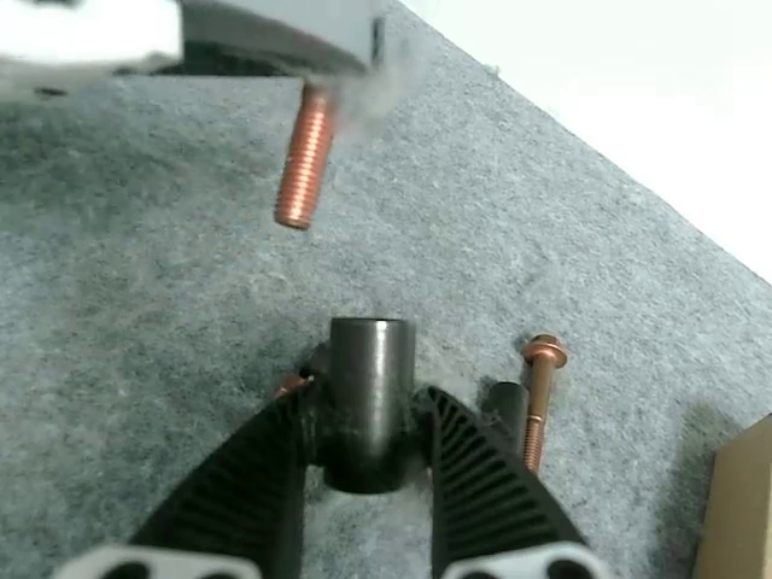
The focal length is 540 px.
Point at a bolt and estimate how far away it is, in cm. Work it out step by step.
Pixel: (315, 123)
Opposite edges: (290, 227), (323, 90)
Apparent size = sqrt((323 - 290)^2 + (227 - 90)^2) = 141 px
Real size ≈ 3.1 cm
Distance = focal length * real size / apparent size = 540 * 3.1 / 141 = 11.9 cm
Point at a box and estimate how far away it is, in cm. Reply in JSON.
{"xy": [736, 548], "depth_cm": 20.5}
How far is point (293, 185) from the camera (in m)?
0.120
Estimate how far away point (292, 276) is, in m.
0.240
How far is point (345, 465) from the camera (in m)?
0.113
